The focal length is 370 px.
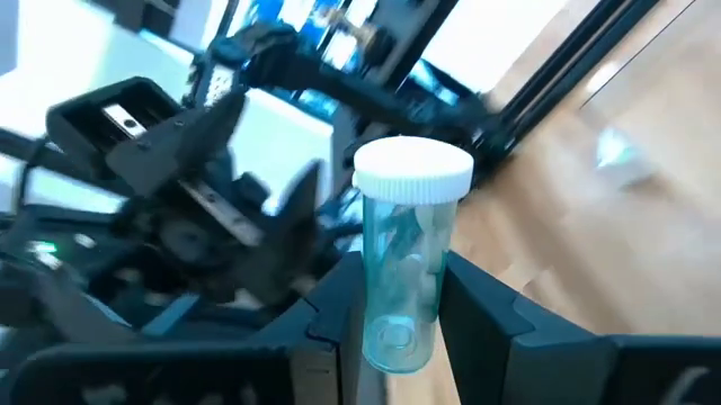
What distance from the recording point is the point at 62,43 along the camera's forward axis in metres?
2.70

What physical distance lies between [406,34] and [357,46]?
14.7cm

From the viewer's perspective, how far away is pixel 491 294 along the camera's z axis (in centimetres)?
7.5

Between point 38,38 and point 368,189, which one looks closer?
point 368,189

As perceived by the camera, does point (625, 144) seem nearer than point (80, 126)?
No

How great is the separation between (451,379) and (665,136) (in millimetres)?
408

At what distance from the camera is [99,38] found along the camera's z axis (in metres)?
2.79

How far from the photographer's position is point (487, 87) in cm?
74.4

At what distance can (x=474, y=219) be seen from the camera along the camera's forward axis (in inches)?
24.46

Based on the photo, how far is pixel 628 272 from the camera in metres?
0.38

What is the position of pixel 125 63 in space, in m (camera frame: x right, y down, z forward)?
(-1.943, -1.119, 2.891)

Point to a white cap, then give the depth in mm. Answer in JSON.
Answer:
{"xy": [414, 171], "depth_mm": 74}

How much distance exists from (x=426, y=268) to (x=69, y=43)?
145.23 inches

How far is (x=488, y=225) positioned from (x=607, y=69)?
0.28 metres

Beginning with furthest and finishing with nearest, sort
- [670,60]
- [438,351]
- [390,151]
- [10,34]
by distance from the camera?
[10,34]
[438,351]
[670,60]
[390,151]

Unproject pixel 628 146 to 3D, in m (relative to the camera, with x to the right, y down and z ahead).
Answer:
(0.309, -0.067, 0.431)

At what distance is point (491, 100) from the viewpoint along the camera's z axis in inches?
27.92

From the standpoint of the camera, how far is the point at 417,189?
74 mm
